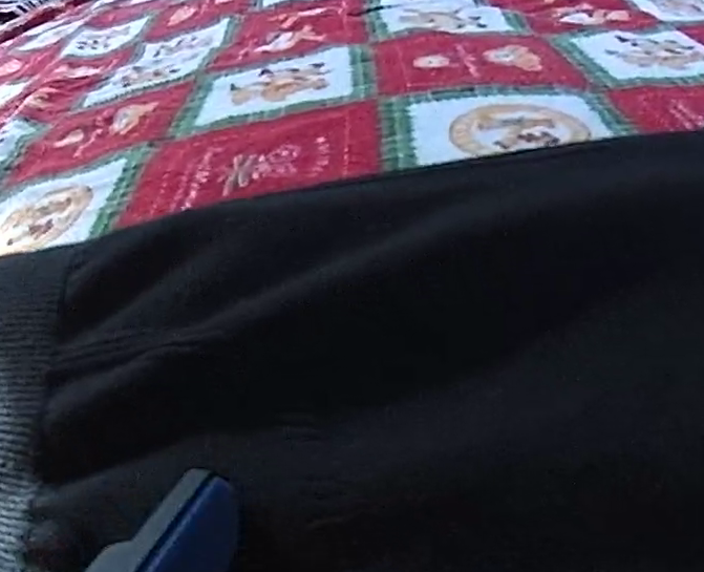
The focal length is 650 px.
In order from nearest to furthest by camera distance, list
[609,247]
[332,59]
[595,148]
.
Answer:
[609,247], [595,148], [332,59]

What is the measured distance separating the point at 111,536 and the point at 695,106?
0.257m

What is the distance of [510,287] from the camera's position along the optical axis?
13.8cm

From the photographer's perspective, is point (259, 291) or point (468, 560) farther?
point (259, 291)

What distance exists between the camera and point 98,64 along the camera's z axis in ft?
1.474

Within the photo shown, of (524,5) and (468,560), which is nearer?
(468,560)

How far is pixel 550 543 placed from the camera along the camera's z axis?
10.1 cm

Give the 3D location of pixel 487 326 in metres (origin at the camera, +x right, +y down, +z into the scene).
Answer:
(0.029, 0.009, 0.134)

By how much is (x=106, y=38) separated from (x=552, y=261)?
520mm

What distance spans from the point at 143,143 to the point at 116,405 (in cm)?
17.6

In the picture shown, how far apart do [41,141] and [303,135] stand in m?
0.176

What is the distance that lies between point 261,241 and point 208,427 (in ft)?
0.153

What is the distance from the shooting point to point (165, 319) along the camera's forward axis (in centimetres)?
14.2

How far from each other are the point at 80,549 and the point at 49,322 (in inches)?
2.24

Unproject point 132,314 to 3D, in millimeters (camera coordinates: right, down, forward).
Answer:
(-52, 6, 145)

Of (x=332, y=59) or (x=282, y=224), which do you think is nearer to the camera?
(x=282, y=224)

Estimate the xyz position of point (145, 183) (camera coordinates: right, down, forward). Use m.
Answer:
(-0.083, -0.040, 0.243)

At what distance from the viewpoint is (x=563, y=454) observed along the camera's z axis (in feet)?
0.364

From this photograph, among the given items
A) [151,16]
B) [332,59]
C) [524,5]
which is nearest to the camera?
[332,59]

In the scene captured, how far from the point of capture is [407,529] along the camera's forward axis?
0.356 feet

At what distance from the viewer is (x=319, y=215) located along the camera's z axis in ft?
0.514

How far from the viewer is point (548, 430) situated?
115 millimetres

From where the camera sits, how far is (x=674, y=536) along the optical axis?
9.6cm
